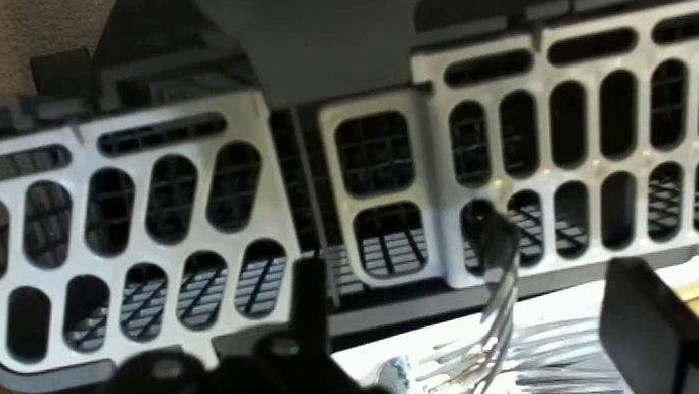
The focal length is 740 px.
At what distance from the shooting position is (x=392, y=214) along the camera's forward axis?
0.198 metres

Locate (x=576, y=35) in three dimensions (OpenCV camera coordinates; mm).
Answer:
(52, -37, 174)

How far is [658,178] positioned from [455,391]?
0.168 meters

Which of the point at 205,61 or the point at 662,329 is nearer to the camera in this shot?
the point at 662,329

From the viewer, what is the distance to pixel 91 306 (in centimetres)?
19.8

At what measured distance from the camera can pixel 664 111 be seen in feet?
0.603

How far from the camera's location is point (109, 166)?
0.588ft

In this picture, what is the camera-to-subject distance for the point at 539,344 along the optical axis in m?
0.328

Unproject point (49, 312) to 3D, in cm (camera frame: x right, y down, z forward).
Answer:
(-7.9, 3.1, 19.3)

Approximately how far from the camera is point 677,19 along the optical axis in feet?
0.575

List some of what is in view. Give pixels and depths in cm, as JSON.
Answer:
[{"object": "metal fork", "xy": [498, 297], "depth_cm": 19.7}]

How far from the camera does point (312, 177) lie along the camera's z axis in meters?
0.189

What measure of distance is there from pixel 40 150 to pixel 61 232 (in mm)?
22

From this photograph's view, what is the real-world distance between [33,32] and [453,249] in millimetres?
1043

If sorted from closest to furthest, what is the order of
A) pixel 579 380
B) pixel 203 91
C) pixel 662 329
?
pixel 662 329
pixel 203 91
pixel 579 380

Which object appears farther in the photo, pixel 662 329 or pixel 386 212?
pixel 386 212

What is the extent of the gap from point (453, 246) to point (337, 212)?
0.032m

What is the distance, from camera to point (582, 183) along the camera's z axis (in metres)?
0.191
